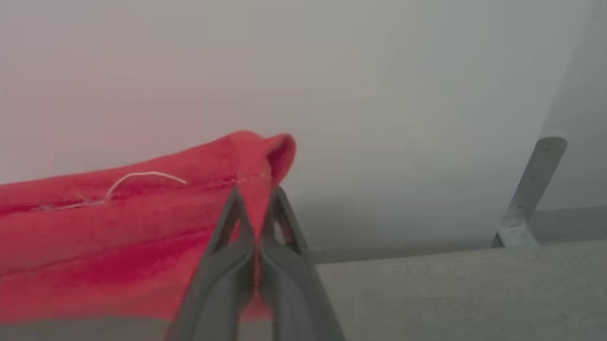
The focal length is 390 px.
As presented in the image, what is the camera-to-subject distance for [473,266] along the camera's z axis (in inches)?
12.13

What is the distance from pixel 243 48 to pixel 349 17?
0.258ft

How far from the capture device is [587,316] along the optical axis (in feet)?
0.91

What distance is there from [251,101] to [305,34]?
0.07 metres

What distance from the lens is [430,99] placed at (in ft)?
1.12

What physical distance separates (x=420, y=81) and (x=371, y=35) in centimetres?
6.6

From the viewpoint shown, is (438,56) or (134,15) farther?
(438,56)

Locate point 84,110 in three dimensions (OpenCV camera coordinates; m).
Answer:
(-0.182, -0.049, 0.299)

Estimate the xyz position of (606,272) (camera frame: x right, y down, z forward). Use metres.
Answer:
(0.208, 0.070, 0.300)

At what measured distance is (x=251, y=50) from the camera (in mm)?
279

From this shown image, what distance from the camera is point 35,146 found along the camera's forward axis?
324mm

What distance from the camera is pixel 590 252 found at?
1.021ft

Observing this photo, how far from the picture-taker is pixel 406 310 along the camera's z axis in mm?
286

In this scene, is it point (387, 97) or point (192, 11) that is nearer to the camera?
point (192, 11)

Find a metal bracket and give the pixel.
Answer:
(524, 191)

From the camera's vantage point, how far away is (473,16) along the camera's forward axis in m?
0.28

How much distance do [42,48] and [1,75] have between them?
0.154ft
